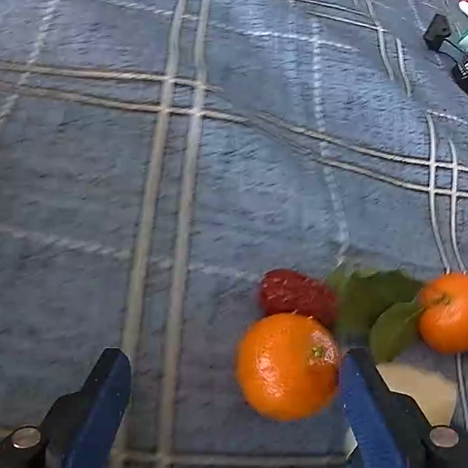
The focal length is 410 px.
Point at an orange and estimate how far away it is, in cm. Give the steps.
Location: (286, 354)
Edges: (288, 313), (288, 420)
Size in the image = 420 - 313 = 107 px
Actual size ≈ 3.5 cm
Depth = focal length × actual size / size in the image = 410 × 3.5 / 107 = 13.4 cm
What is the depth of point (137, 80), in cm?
17.6
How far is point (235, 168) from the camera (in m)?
0.17
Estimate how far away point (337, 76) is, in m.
0.22
